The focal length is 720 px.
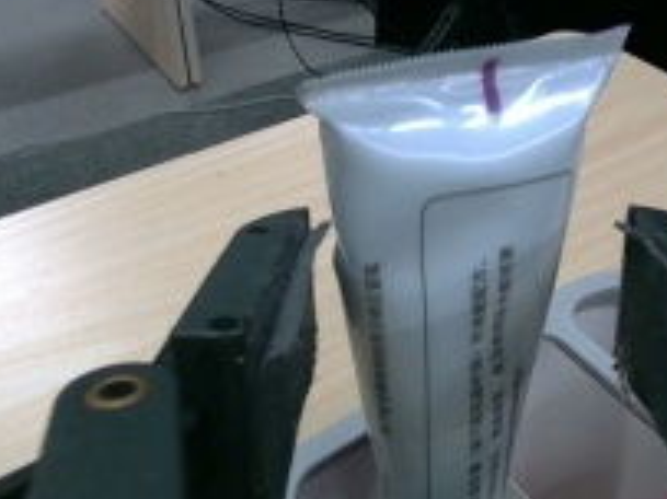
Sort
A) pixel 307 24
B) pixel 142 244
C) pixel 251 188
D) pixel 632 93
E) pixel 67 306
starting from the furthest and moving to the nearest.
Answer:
pixel 307 24, pixel 632 93, pixel 251 188, pixel 142 244, pixel 67 306

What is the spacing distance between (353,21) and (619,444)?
1845 mm

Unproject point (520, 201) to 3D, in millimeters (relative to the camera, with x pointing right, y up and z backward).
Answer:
(21, 5, -76)

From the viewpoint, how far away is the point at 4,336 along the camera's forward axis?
31.9 centimetres

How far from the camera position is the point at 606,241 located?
352 mm

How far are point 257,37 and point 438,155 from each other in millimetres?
1888

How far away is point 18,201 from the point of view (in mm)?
1409

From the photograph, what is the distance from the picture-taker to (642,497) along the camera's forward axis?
18.6cm

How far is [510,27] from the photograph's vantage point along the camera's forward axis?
132.4 cm

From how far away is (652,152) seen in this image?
406 millimetres

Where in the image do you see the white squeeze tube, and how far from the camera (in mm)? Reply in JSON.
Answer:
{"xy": [458, 310], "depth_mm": 83}

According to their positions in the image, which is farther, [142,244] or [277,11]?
[277,11]

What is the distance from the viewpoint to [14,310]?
329mm

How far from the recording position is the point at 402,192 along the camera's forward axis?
0.075 meters

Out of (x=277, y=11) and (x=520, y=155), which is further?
(x=277, y=11)

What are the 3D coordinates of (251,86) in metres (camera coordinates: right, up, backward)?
(-0.188, 0.383, -1.687)

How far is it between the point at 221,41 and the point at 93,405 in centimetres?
189.3

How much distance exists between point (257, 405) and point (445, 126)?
0.115 feet
